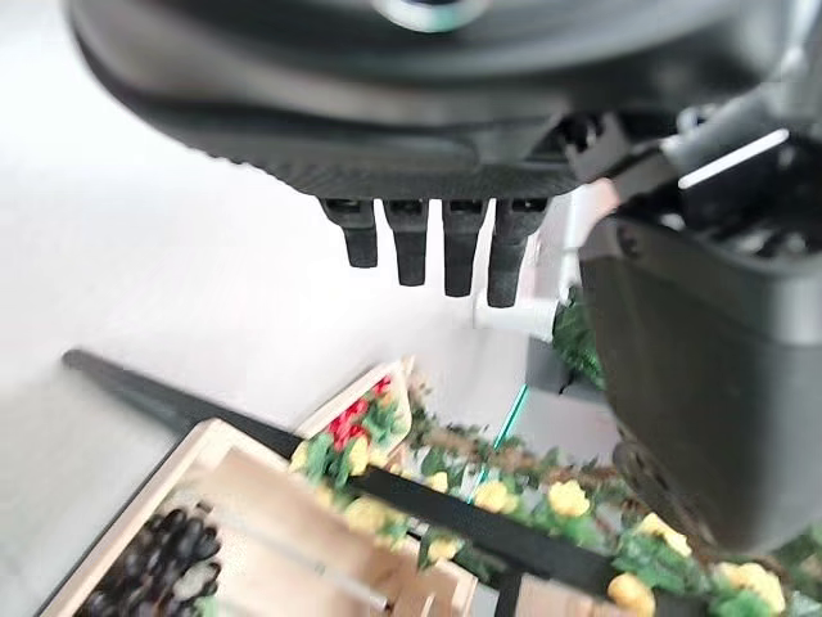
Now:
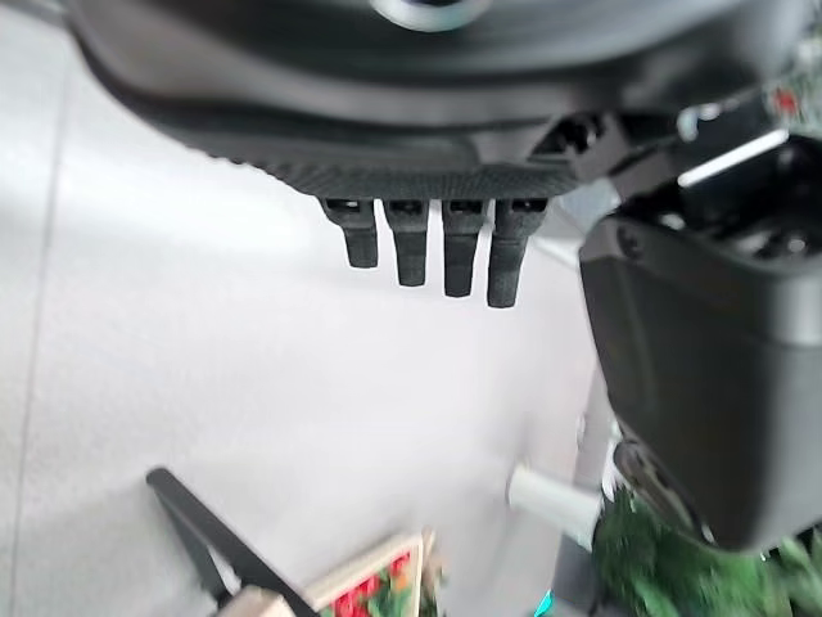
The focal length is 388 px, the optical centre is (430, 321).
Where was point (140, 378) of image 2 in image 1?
out of view
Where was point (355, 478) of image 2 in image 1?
[315, 324]
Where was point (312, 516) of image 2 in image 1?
[281, 365]
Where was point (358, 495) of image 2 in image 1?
[325, 338]
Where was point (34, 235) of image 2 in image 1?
out of view
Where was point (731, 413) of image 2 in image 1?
on the gripper
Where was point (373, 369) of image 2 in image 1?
[297, 205]
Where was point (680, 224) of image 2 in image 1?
on the gripper
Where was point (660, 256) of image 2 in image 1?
on the gripper
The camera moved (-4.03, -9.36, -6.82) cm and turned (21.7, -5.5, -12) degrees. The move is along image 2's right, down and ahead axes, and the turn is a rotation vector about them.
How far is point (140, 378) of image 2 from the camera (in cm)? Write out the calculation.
Match in image 1: out of view, so can't triangulate
Estimated depth ≈ 62.9 cm
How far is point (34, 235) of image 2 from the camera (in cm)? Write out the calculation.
Match in image 1: out of view, so can't triangulate
Estimated depth ≈ 49.9 cm
